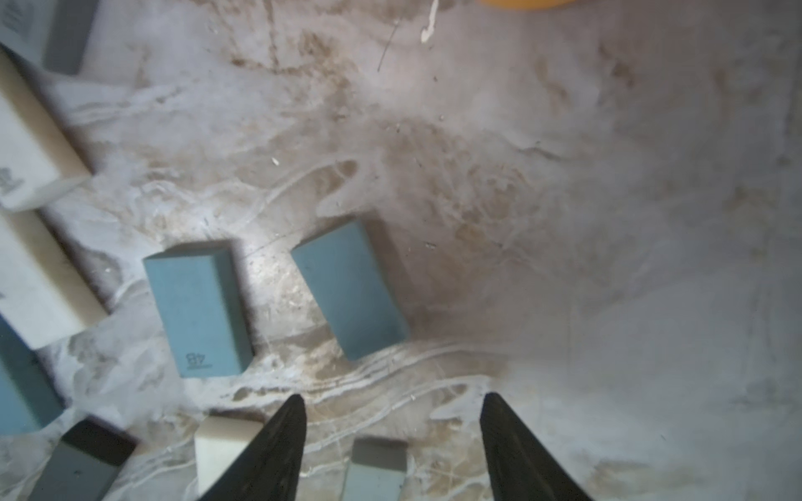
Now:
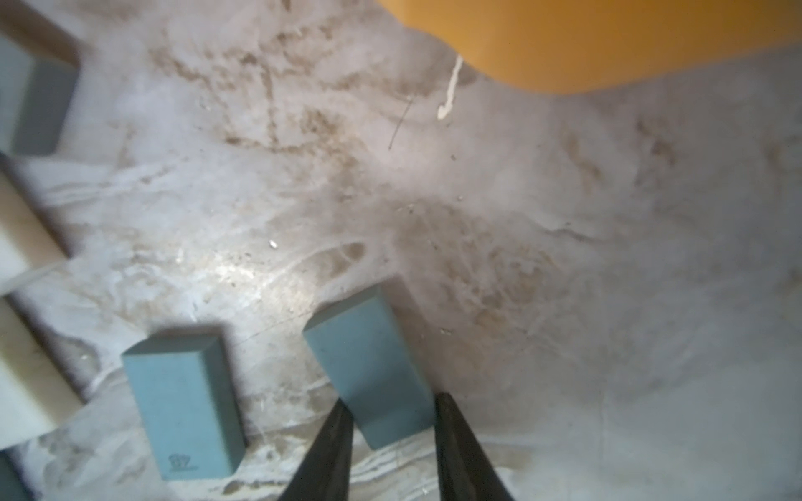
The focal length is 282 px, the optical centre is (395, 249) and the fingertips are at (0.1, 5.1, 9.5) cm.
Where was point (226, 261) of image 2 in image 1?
[234, 177]
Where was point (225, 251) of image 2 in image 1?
[232, 168]
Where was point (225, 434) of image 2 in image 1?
[235, 335]
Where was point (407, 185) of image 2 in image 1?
[394, 106]
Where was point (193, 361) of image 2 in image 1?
[206, 265]
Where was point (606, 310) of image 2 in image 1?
[572, 225]
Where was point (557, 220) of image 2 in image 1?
[528, 139]
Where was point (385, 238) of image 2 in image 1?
[375, 156]
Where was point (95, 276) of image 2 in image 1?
[116, 192]
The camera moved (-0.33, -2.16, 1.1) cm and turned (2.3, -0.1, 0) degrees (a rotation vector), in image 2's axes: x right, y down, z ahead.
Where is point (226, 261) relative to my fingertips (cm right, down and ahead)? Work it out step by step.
Same point in image 1: (234, 177)
Lens distortion: small, but non-square pixels can throw off triangulation
Depth by eye ≈ 8.3 cm
Right of the camera = (x - centre x) * depth / focal length = (226 - 395) * 8.3 / 282 = -5.0 cm
Down from the camera = (y - centre y) * depth / focal length = (261 - 249) * 8.3 / 282 = 0.4 cm
From the fingertips = (right, down, depth) - fingertips = (-5.0, 0.4, 8.3) - (0.1, 5.1, 9.5) = (-5.1, -4.7, -1.2) cm
Is that point where the fingertips would close? no
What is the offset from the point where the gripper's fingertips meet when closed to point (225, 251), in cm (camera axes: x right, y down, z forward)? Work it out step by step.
Same point in image 1: (232, 168)
Lens distortion: small, but non-square pixels can throw off triangulation
Depth by eye ≈ 8.2 cm
Right of the camera = (x - centre x) * depth / focal length = (225 - 395) * 8.2 / 282 = -4.9 cm
Down from the camera = (y - centre y) * depth / focal length = (251 - 249) * 8.2 / 282 = 0.1 cm
From the fingertips = (right, down, depth) - fingertips = (-4.9, 0.1, 8.2) - (0.1, 5.1, 9.5) = (-5.0, -5.0, -1.3) cm
Is that point where the fingertips would close? no
